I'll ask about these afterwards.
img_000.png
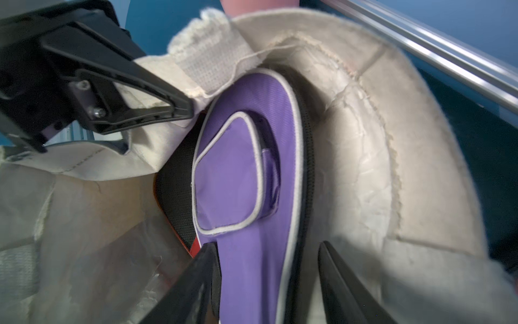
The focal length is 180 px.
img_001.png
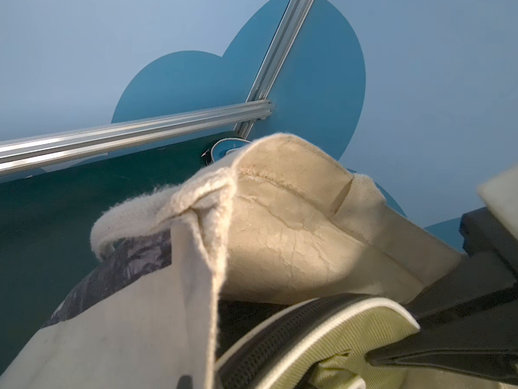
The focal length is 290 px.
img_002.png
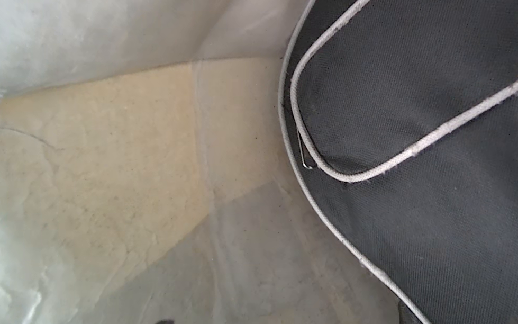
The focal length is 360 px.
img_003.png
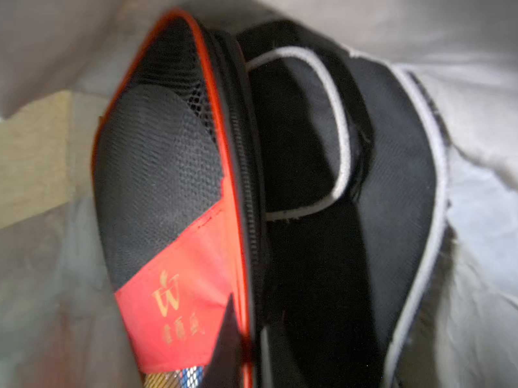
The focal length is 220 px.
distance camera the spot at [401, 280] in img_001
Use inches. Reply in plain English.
Estimated at 8.2 in.
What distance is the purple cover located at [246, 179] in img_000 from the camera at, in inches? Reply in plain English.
Its depth is about 5.2 in.
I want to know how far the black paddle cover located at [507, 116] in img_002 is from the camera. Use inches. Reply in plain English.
Roughly 5.8 in.
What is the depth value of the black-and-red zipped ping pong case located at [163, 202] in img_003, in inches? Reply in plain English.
Maybe 4.5 in.
